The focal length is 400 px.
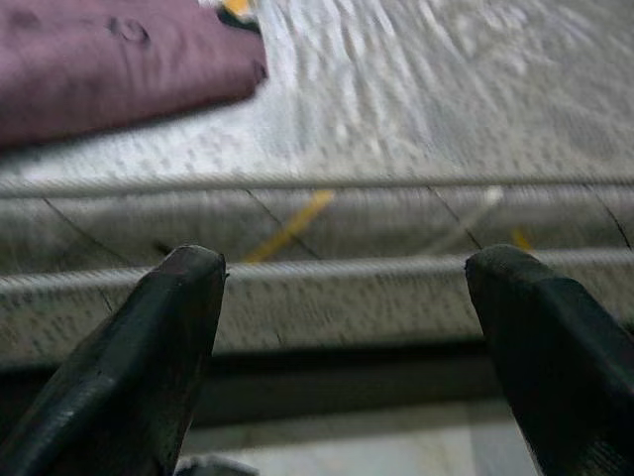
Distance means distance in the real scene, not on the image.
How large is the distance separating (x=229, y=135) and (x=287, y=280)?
13.2 centimetres

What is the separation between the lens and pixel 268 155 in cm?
32.9

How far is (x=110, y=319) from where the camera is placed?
0.214 feet

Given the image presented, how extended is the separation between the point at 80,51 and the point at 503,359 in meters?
0.344

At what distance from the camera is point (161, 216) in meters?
0.292

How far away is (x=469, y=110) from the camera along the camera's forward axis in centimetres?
41.3

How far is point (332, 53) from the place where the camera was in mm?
475

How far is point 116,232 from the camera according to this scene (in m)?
0.292

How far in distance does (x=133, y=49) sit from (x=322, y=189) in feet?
0.621

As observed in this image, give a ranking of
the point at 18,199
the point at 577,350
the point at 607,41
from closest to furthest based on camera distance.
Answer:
the point at 577,350, the point at 18,199, the point at 607,41

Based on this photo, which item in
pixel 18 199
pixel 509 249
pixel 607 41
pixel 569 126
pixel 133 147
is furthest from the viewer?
pixel 607 41

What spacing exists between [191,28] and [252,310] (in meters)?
0.296

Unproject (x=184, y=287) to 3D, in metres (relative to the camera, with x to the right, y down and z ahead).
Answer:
(-0.024, 0.010, 0.075)

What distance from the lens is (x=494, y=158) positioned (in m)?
0.361

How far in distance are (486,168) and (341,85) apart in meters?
0.172

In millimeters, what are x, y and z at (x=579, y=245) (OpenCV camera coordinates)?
(235, 9, 362)

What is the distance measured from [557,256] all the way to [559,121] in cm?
14.9

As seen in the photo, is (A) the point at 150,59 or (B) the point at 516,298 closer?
(B) the point at 516,298

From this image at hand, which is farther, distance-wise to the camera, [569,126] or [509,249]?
[569,126]

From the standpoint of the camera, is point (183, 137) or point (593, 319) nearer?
point (593, 319)

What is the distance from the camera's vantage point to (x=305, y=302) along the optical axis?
1.192 ft

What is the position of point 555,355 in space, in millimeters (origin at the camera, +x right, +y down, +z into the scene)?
(40, 20, 68)

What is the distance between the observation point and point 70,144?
1.017 feet
